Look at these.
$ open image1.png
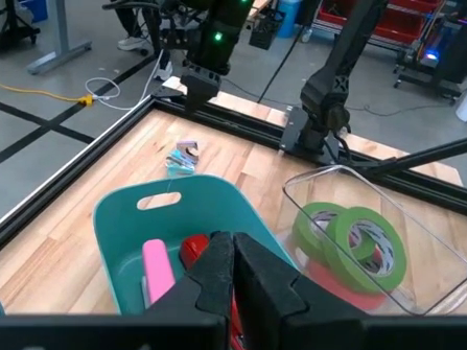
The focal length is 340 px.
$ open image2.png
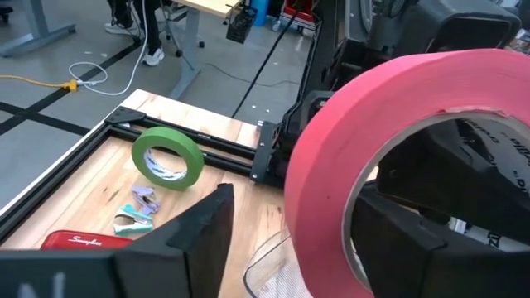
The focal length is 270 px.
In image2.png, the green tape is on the left.
